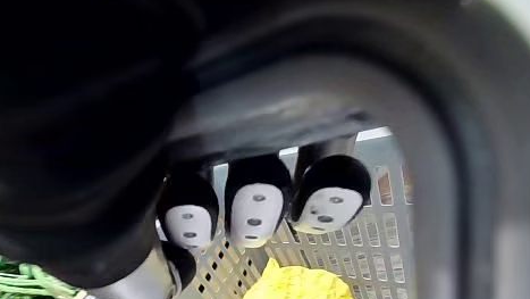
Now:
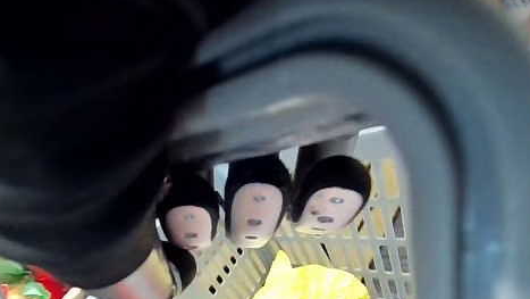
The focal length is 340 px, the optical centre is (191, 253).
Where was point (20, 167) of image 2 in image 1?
on the gripper
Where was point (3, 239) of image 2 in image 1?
on the gripper
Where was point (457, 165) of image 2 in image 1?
on the gripper
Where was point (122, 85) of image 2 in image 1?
on the gripper
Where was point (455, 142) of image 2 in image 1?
on the gripper
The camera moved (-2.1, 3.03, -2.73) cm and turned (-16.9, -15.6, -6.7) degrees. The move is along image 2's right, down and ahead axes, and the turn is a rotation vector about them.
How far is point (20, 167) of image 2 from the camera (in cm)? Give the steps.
Match in image 1: it moves with the camera, so can't triangulate
Depth by eye ≈ 5.6 cm
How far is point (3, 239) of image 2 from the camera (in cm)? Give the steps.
Match in image 1: it moves with the camera, so can't triangulate
Depth by eye ≈ 6.9 cm
